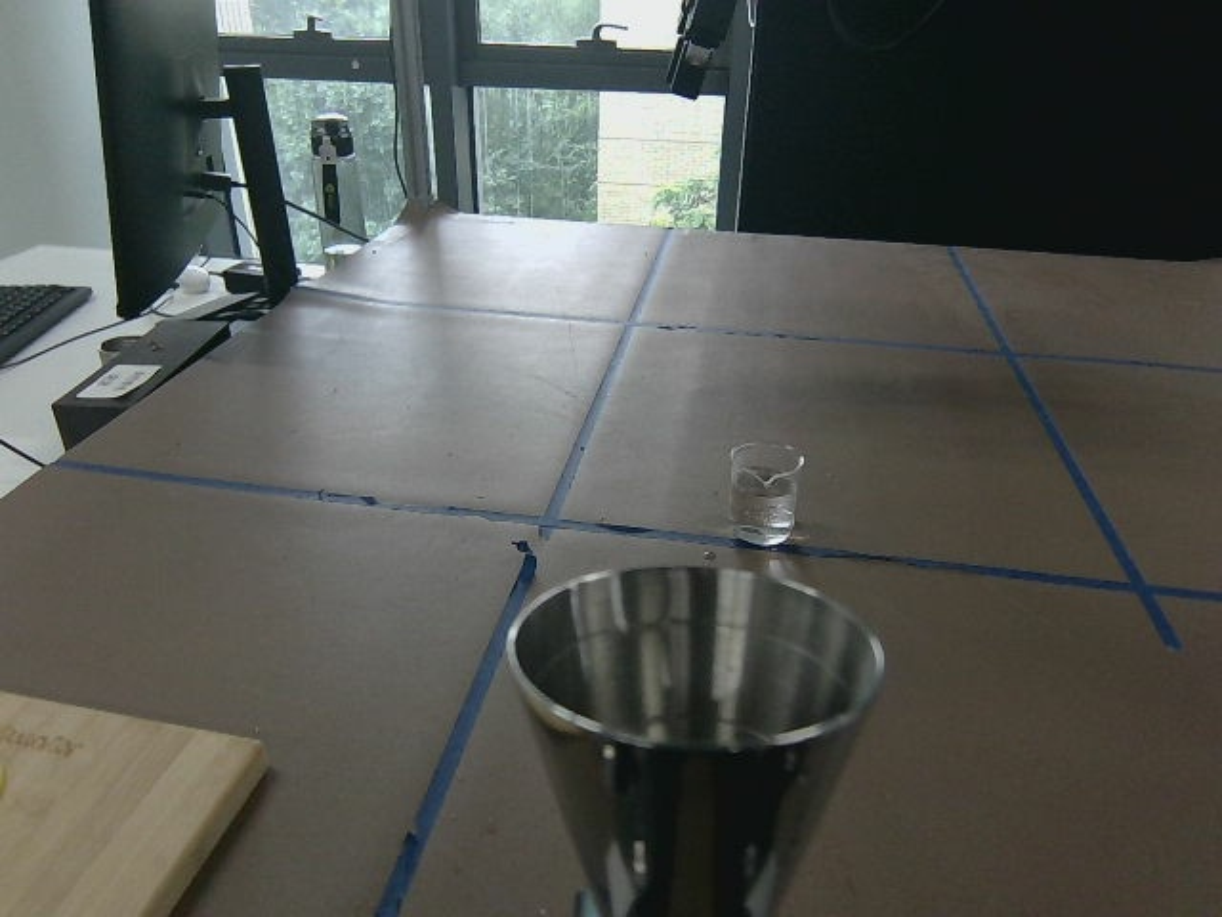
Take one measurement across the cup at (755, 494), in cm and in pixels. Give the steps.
Physical size ≈ 4.6 cm
Edge pixels: (730, 494), (797, 494)
Apparent size = 797 - 730 = 67 px
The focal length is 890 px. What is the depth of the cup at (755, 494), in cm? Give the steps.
Depth = focal length × physical size / apparent size = 890 × 4.6 / 67 = 61.1 cm
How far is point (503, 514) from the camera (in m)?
0.646
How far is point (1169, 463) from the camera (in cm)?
73.0
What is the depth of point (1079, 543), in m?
0.627
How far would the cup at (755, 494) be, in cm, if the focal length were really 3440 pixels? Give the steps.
Depth = focal length × physical size / apparent size = 3440 × 4.6 / 67 = 236.2 cm
